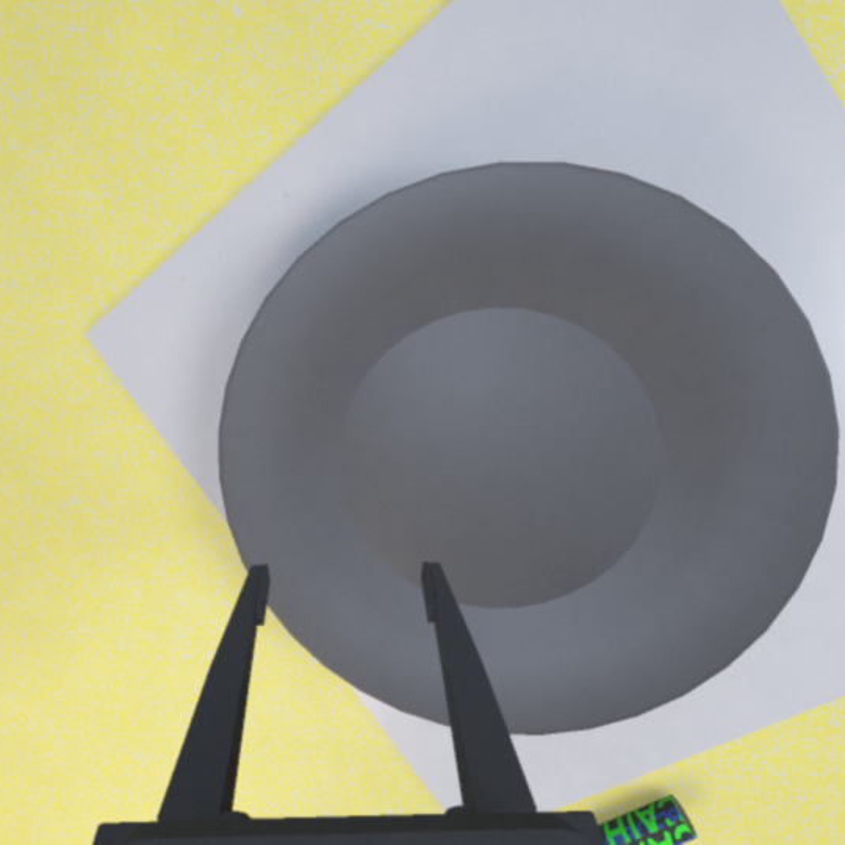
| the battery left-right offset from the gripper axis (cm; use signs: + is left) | -15.0 |
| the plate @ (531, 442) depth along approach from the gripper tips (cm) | 9.3 |
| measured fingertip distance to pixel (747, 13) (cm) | 24.9 |
